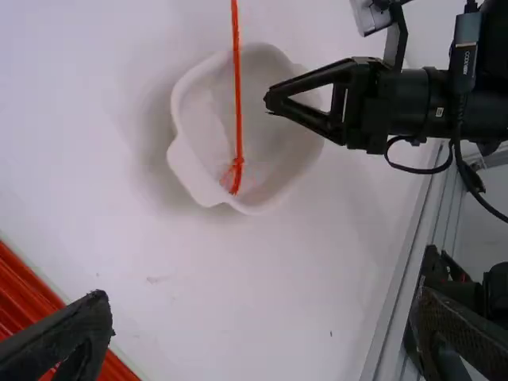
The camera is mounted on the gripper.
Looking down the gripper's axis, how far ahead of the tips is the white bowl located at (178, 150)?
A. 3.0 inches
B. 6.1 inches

B

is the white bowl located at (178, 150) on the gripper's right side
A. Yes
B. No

B

